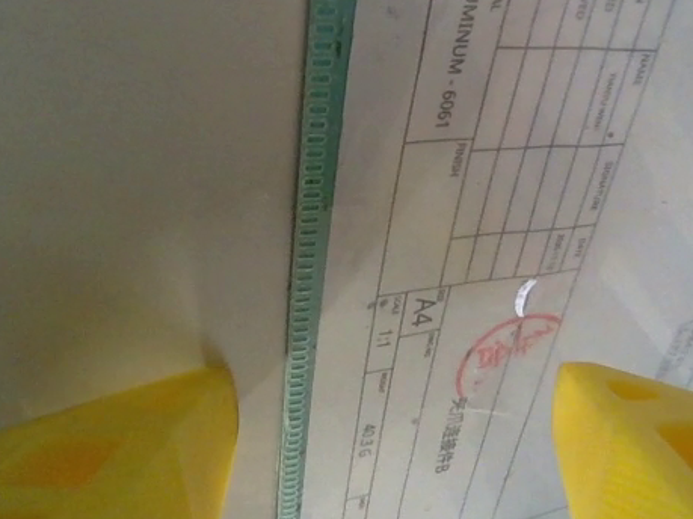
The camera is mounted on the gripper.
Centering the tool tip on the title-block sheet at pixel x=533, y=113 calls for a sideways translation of 2 cm right.
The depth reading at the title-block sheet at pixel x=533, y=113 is 9 cm.
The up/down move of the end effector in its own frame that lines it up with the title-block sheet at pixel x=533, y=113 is 4 cm up.
